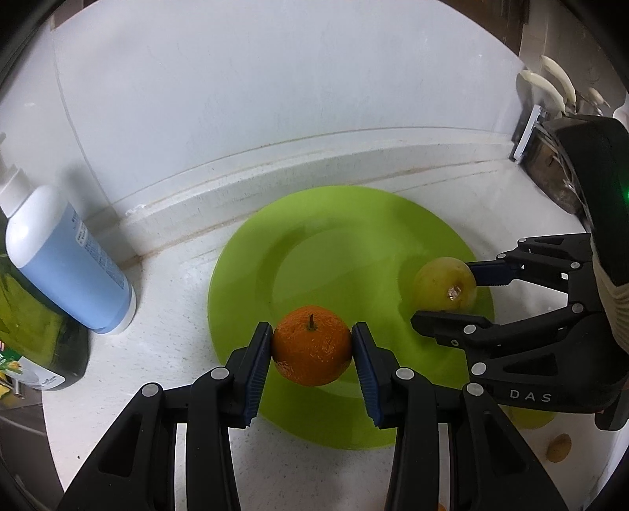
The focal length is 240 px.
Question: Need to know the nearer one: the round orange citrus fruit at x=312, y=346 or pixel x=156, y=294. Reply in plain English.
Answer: The round orange citrus fruit at x=312, y=346 and pixel x=156, y=294 differ in depth, and the closer of them is the round orange citrus fruit at x=312, y=346.

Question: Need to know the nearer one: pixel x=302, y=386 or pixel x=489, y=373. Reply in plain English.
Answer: Pixel x=302, y=386 and pixel x=489, y=373 differ in depth, and the closer of them is pixel x=489, y=373.

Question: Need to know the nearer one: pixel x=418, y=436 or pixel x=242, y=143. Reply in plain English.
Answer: Pixel x=418, y=436 and pixel x=242, y=143 differ in depth, and the closer of them is pixel x=418, y=436.

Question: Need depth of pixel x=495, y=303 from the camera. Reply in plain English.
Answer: As far as I can tell, pixel x=495, y=303 is 17.7 cm from the camera.

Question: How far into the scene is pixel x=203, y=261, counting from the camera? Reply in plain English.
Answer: In camera coordinates, pixel x=203, y=261 has a depth of 20.0 cm.

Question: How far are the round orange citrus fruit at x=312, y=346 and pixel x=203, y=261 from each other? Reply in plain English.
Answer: Straight-line distance, the round orange citrus fruit at x=312, y=346 to pixel x=203, y=261: 14.5 cm.

